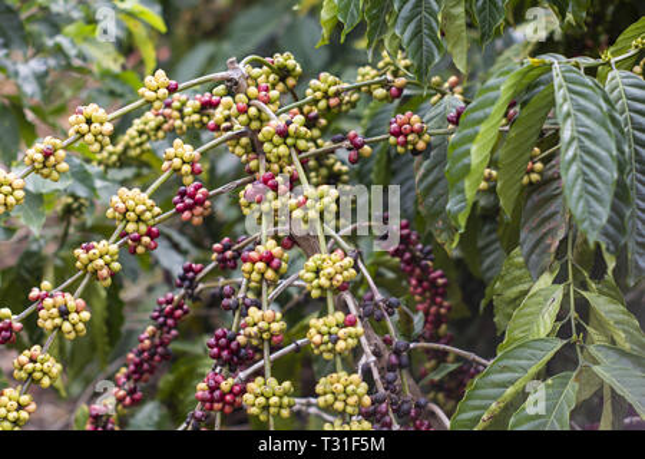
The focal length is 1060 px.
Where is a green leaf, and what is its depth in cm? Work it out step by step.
Location: (585, 149)
Edges: (571, 66), (596, 238)
Size in pixels = √((596 - 571)² + (238 - 66)²) = 174 px
Real size ≈ 17.5 cm
Distance from the camera = focal length × real size / size in pixels = 1060 × 17.5 / 174 = 106.6 cm
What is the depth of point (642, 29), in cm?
130.6
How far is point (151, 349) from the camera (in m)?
1.43
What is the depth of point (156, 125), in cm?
145.3
